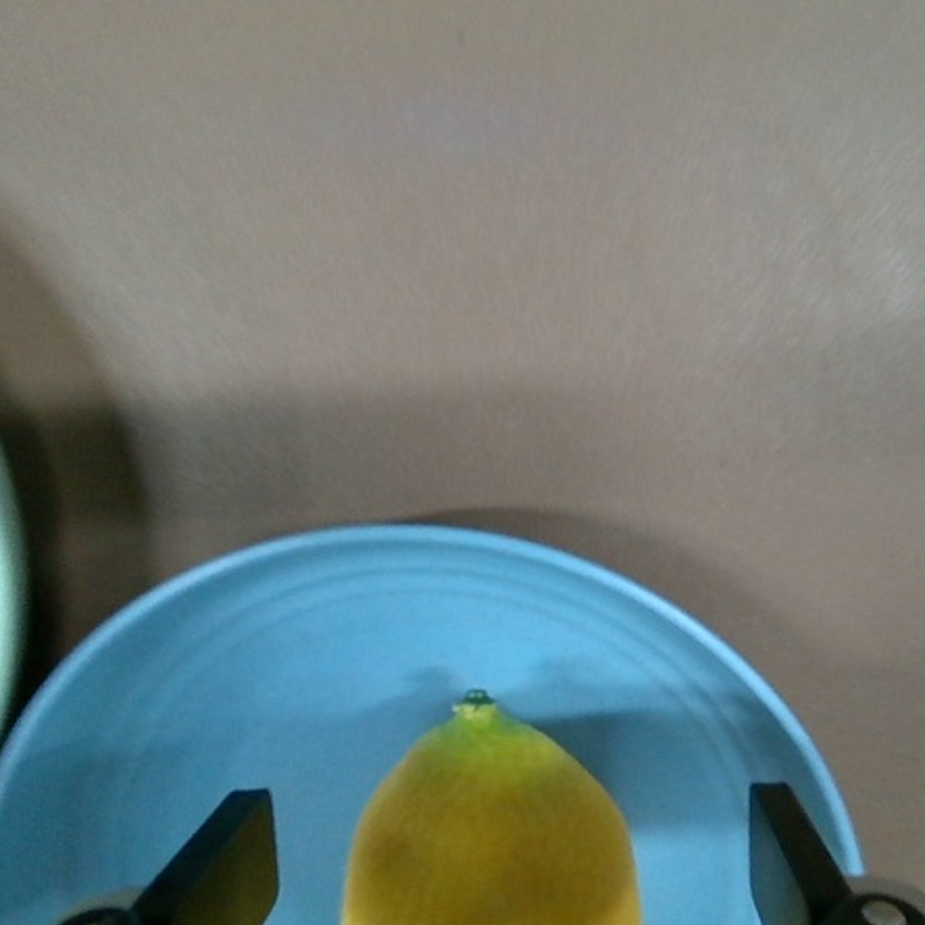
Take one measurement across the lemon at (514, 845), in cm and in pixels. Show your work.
Physical span ≈ 5.4 cm
Edge pixels: (353, 845), (632, 845)
Span in pixels = 632 - 353 = 279 px
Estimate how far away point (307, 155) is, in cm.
17.3
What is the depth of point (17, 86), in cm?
17.1
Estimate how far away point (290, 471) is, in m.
0.186
